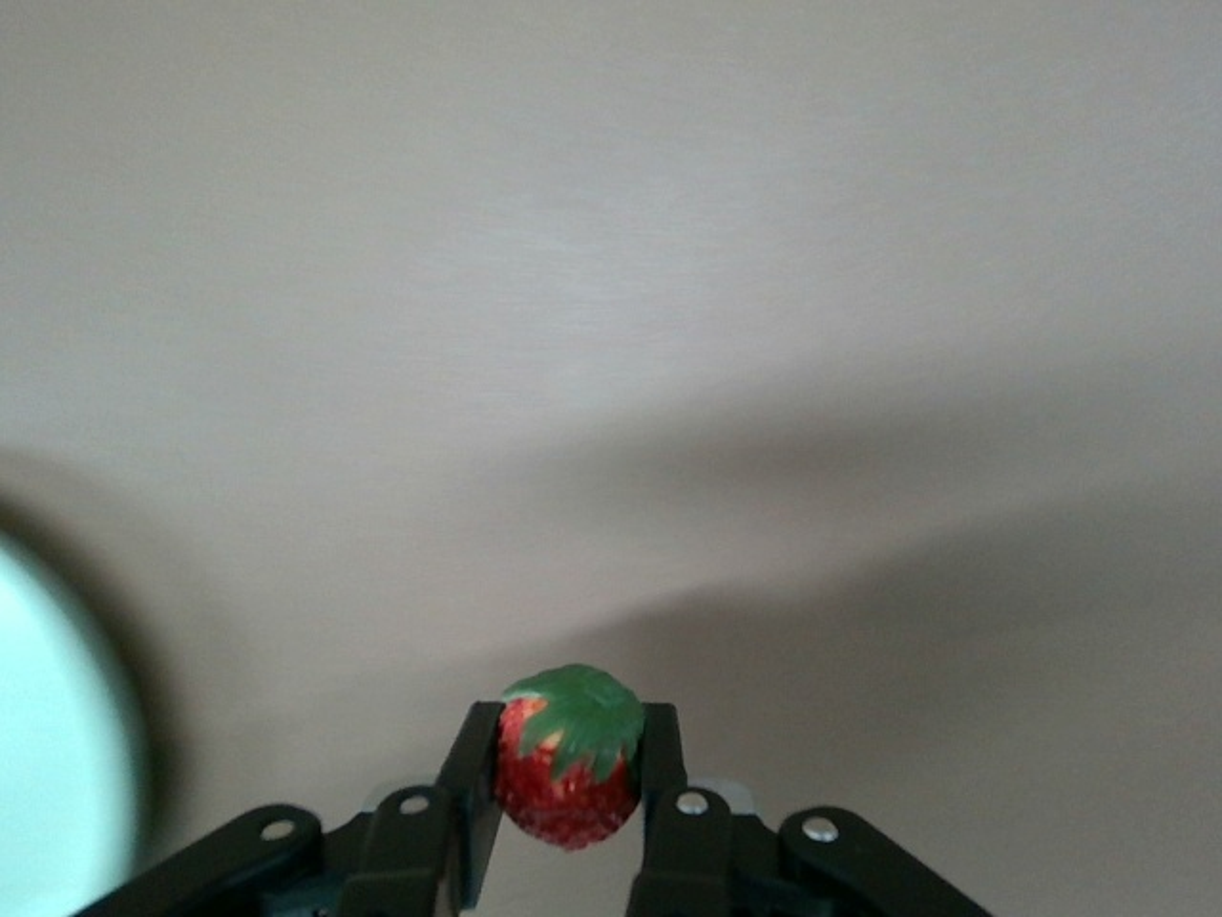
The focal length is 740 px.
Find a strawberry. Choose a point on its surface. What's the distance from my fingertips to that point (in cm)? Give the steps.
Where the fingertips would meet: pixel (570, 746), depth ≈ 16.4 cm
Strawberry: pixel (569, 721), depth ≈ 14.0 cm
Forward = object depth - fingertip depth = 14.0 - 16.4 = -2.4 cm
Right of the fingertips ≈ 0.1 cm
Down from the fingertips ≈ -1.4 cm
Distance = sqrt(forward^2 + right^2 + down^2) = sqrt((-2.4)^2 + 0.1^2 + (-1.4)^2) = 2.8 cm
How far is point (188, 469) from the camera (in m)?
0.238
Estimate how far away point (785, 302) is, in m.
0.209
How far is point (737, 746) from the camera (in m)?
0.229
